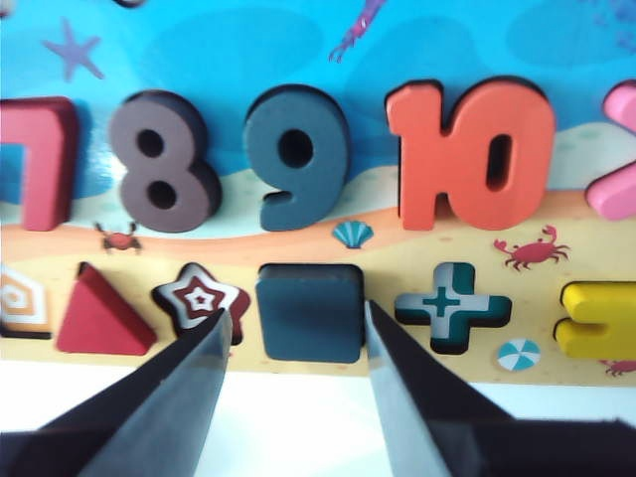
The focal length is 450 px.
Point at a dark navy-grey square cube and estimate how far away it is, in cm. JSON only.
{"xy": [309, 311], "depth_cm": 14.2}
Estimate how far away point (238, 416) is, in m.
0.177
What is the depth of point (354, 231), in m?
0.137
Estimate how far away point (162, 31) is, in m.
0.116
